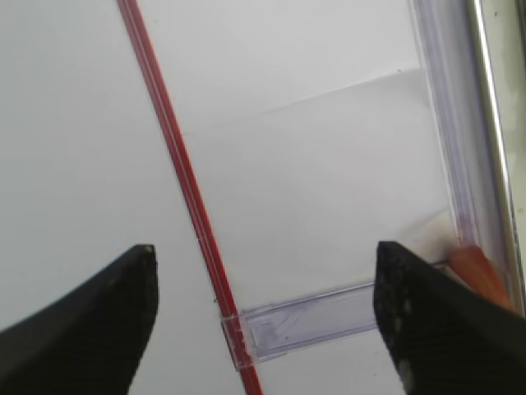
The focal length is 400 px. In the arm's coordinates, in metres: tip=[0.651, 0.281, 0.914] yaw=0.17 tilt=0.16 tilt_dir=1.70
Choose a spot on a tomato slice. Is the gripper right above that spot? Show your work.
Tomato slice: at (468, 261)
Spot straight below the gripper: (261, 175)
Error right in the picture ≈ 0.115 m
Error up in the picture ≈ -0.041 m
Picture right, in the arm's axes = (cos(yaw), sin(yaw)) = (cos(0.17), sin(0.17)) = (0.986, 0.169)
Picture up, in the arm's axes = (-sin(yaw), cos(yaw)) = (-0.169, 0.986)
Move = error right * picture right + error up * picture up = 0.115 * (0.986, 0.169) + (-0.041) * (-0.169, 0.986) = (0.120, -0.021) m
Goal = tip + move = (0.651, 0.281) + (0.120, -0.021) = (0.771, 0.260) m
Distance to move = sqrt(0.120^2 + (-0.021)^2) = 0.122 m
Lined up (within 0.02 m)? 0.122 >= 0.02, so no
